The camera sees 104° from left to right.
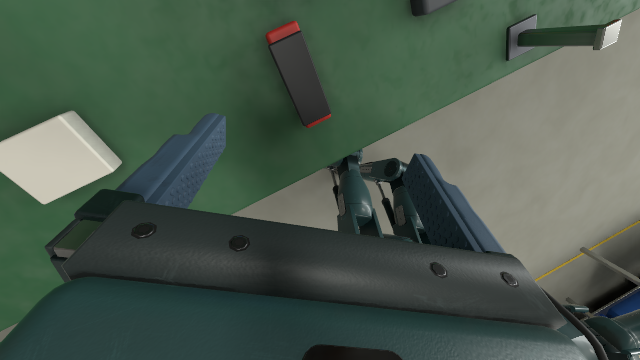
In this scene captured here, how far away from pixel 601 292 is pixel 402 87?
227.78 inches

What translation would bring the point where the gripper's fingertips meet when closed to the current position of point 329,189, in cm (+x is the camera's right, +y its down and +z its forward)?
(6.0, 7.9, 146.6)

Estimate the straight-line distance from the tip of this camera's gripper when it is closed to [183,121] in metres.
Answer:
0.38

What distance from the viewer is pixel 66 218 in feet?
1.48

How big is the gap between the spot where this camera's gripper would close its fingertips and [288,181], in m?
0.40

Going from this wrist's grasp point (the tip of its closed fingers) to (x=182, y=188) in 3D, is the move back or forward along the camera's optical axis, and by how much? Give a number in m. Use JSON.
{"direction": "back", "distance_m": 0.055}

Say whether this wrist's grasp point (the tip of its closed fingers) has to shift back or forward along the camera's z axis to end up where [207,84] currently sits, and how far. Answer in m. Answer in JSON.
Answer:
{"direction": "forward", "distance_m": 0.270}

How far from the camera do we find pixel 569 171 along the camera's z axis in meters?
2.27

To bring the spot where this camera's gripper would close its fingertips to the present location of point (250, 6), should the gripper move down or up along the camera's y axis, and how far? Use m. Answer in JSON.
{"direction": "up", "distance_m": 0.251}

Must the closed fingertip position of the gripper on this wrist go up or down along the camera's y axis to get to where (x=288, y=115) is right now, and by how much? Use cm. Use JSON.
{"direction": "up", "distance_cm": 10.5}

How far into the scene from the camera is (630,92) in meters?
2.03

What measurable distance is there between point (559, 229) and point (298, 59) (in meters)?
3.53

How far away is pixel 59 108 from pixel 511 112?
2248mm

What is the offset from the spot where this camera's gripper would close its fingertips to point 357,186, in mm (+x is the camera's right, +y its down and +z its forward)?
(127, 40, 710)

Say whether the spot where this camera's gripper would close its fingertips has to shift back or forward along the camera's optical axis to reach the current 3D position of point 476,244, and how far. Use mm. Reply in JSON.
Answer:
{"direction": "back", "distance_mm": 55}

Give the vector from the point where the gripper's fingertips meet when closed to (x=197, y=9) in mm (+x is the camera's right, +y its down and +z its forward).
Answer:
(-182, -235, 223)

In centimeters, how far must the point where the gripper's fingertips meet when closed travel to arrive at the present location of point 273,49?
30.2

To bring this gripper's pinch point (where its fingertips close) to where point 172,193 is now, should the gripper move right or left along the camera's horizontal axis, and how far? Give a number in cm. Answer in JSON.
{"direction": "left", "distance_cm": 5.2}

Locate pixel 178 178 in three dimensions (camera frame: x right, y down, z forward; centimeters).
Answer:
(-5.2, -0.1, 9.2)

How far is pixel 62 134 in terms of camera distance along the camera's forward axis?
363mm
